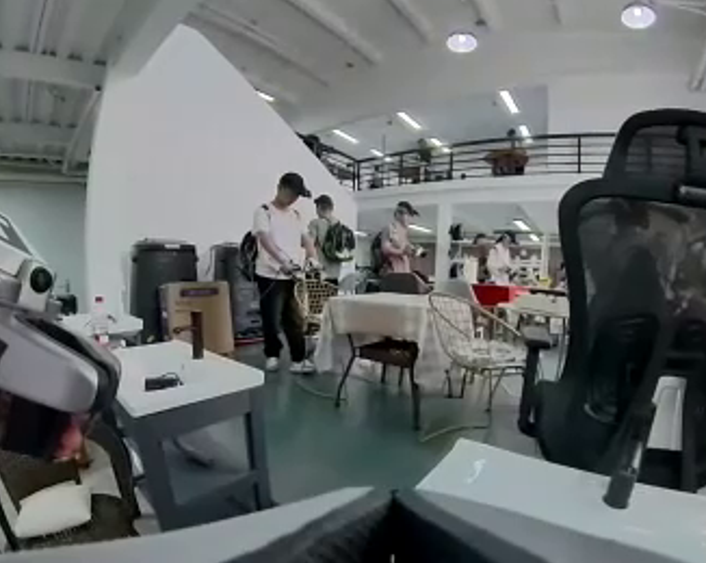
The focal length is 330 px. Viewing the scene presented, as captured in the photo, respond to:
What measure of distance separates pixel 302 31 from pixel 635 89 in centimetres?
624.6

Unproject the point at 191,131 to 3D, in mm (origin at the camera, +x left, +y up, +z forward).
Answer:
(1773, 1663, 3375)

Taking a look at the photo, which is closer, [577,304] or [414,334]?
[577,304]

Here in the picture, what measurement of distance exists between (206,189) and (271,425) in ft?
9.48

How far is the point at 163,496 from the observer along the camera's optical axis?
2.467 ft

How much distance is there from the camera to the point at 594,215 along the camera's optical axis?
54.2 cm

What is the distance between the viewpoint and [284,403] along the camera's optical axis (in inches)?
79.34

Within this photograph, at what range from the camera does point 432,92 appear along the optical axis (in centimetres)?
600.4

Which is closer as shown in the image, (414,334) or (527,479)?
(527,479)

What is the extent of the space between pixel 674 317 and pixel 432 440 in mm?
1325

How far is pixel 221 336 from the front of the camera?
3.05 m

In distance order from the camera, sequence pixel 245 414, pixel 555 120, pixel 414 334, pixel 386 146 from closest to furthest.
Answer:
pixel 245 414, pixel 414 334, pixel 555 120, pixel 386 146

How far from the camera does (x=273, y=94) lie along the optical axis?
701.4 centimetres

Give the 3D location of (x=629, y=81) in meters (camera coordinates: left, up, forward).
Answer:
(-4.612, 3.711, 4.165)

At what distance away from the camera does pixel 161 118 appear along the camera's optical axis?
3.05 meters

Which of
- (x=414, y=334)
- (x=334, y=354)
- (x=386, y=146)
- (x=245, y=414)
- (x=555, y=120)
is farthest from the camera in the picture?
(x=386, y=146)

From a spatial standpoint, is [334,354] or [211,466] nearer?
[211,466]

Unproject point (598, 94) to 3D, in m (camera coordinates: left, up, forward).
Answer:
(-4.150, 3.468, 4.506)

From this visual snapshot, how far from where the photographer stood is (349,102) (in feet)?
22.85

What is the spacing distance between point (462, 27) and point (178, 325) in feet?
23.02

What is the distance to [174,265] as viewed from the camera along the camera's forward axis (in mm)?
2900

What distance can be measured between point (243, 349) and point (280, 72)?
6509 millimetres

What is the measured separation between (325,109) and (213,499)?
7929 millimetres
